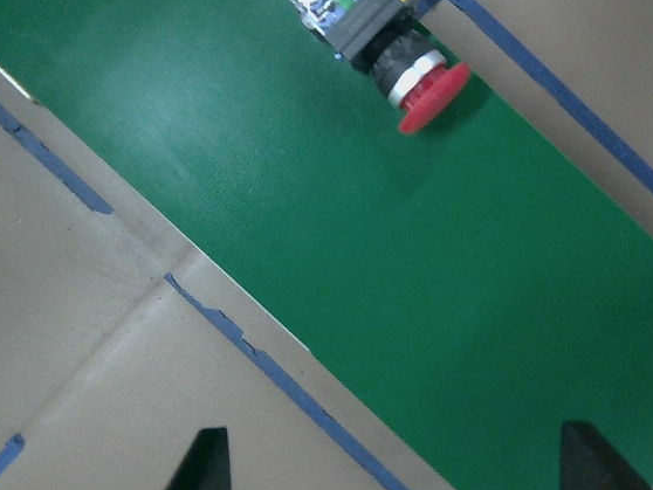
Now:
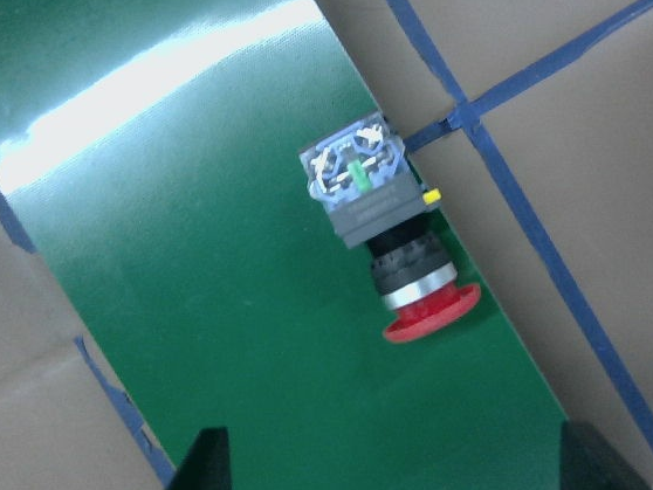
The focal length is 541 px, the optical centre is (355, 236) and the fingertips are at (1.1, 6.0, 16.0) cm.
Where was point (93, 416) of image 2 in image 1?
[198, 338]
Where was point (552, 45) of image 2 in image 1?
out of view
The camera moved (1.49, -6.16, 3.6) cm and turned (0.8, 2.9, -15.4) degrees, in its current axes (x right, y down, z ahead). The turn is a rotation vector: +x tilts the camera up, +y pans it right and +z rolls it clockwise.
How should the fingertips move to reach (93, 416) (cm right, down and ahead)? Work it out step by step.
In image 1: (198, 338)
Lens distortion: small
With the camera's turn undone = (198, 338) rotated by (-0.8, -2.9, 15.4) degrees = (145, 298)
Shift in y = 298 - 416 = -118 px
Pixels from centre = 298 - 236 = 62 px
Depth = (focal length · move down - pixels from centre · move ahead) / shift = (541 · (-6.16) - 62 · 3.6) / (-118) = (-3332.56 - 223.2) / (-118) = -3555.76 / (-118) = 30.1 cm
Right of the camera = (x - centre x) · depth / focal length = (93 - 355) · 30.1 / 541 = -14.6 cm
Down from the camera = (y - centre y) · depth / focal length = (416 - 236) · 30.1 / 541 = 10.0 cm
From the fingertips = (right, down, depth) - fingertips = (-14.6, 10.0, 30.1) - (1.1, 6.0, 16.0) = (-15.7, 4.0, 14.1) cm
Is that point where the fingertips would close? no
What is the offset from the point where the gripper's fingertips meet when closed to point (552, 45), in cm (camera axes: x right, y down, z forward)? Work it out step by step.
In image 1: out of view, so can't triangulate
Depth by eye ≈ 27.8 cm
Right of the camera = (x - centre x) · depth / focal length = (552 - 355) · 27.8 / 541 = 10.1 cm
Down from the camera = (y - centre y) · depth / focal length = (45 - 236) · 27.8 / 541 = -9.8 cm
From the fingertips = (right, down, depth) - fingertips = (10.1, -9.8, 27.8) - (1.1, 6.0, 16.0) = (9.0, -15.8, 11.8) cm
Is that point where the fingertips would close? no
